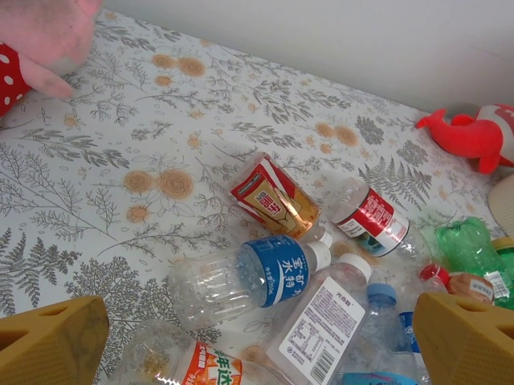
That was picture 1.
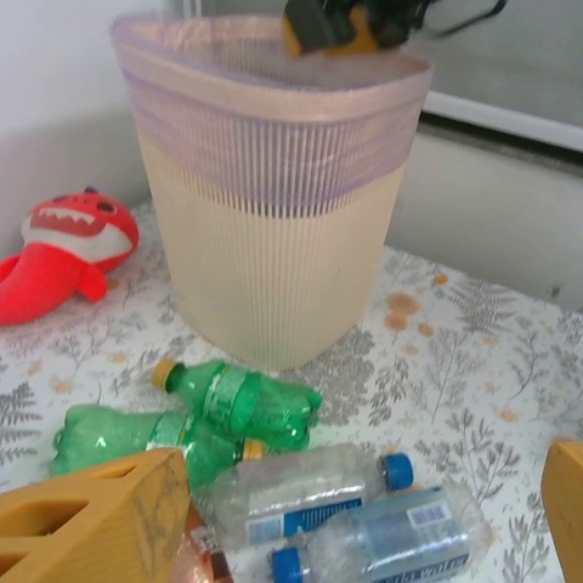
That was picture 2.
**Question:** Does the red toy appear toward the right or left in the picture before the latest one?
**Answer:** Right

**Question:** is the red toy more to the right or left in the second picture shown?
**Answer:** Left

